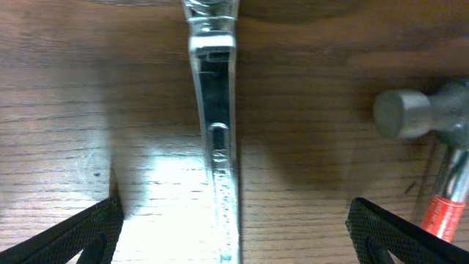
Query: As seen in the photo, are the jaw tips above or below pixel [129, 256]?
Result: above
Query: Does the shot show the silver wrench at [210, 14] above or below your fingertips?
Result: above
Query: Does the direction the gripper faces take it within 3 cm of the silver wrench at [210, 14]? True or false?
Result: false
